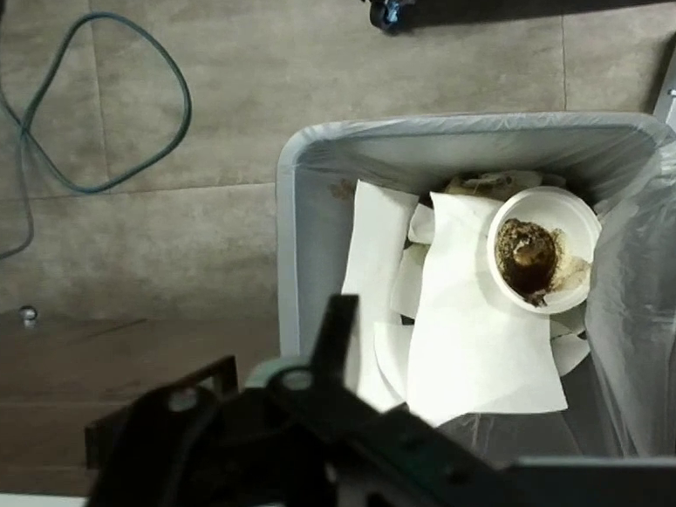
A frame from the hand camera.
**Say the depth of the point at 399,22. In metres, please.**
1.135

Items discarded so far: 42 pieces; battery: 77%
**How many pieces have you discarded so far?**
I have discarded 42 pieces so far.

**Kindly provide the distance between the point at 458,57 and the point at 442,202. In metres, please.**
0.474

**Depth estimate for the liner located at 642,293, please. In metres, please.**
0.569

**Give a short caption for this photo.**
Looking down into a lined trash bin

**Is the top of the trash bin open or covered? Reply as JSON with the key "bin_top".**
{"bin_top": "open"}

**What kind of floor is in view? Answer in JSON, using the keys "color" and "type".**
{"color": "grey-brown", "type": "tile-like"}

